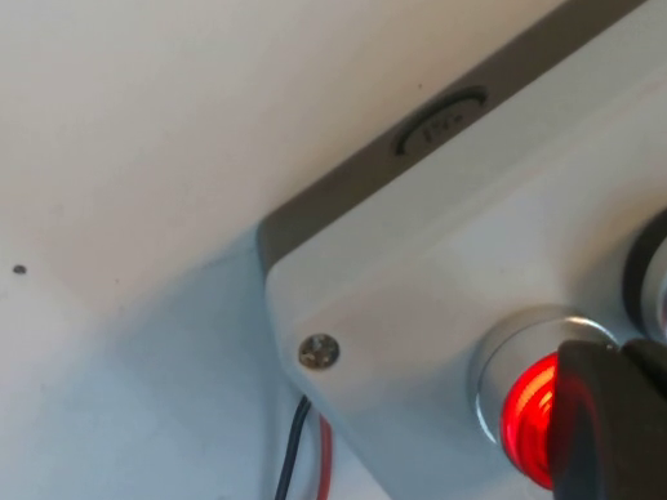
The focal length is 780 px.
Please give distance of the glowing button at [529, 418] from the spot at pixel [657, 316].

Approx. 2.7 cm

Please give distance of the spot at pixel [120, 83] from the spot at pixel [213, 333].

Approx. 6.4 cm

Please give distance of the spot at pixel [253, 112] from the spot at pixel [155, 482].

Approx. 10.0 cm

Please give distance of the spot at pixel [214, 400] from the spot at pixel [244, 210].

Approx. 5.1 cm

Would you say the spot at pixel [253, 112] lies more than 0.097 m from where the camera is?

Yep

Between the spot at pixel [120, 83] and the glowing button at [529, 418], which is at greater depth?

The spot at pixel [120, 83]

